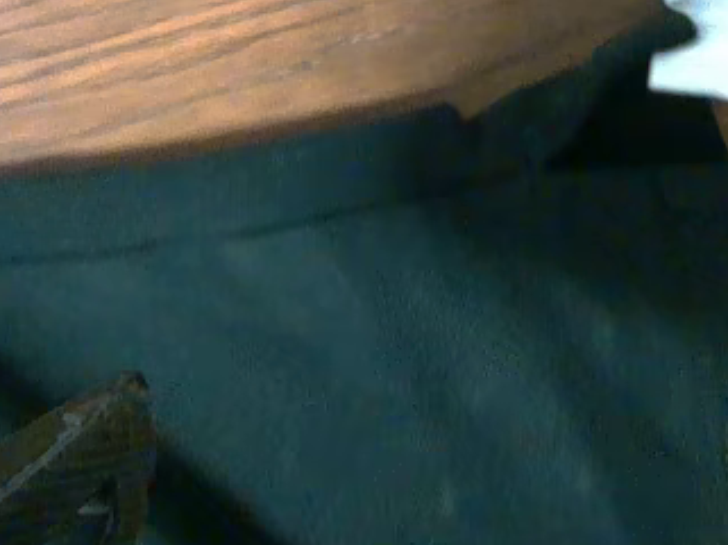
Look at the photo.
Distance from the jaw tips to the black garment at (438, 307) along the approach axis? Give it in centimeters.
6.7

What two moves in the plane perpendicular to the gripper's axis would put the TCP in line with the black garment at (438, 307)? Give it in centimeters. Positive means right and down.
[-0.1, 2.7]

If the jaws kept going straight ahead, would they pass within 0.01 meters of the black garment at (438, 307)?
no

